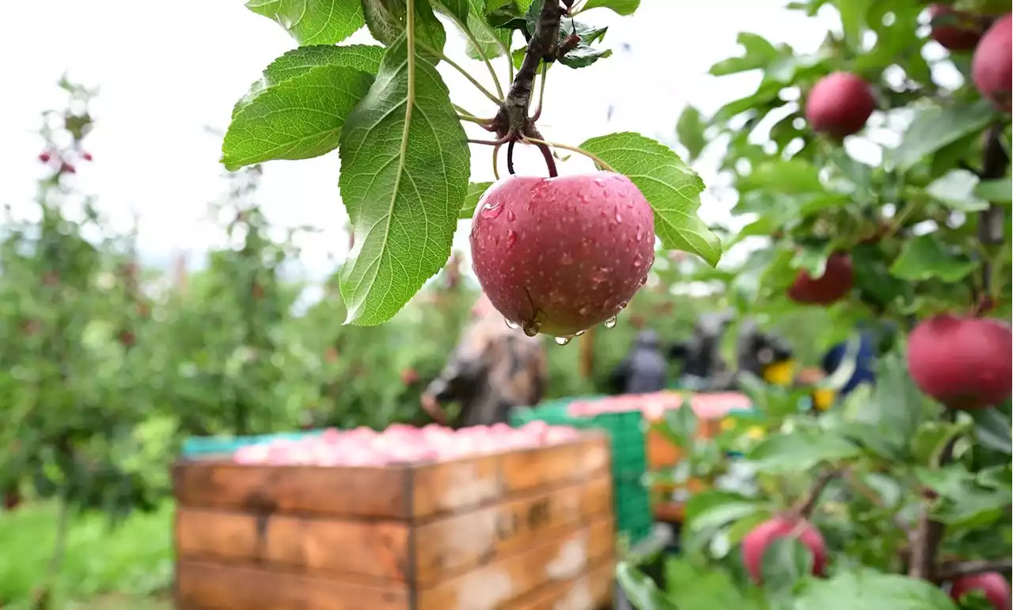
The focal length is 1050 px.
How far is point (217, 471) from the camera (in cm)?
332.4
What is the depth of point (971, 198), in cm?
201.0
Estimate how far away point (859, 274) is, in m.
2.244
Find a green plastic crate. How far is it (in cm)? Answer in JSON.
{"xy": [621, 460], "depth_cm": 451.6}
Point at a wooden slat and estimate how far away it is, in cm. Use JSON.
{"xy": [297, 543], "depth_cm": 310.1}
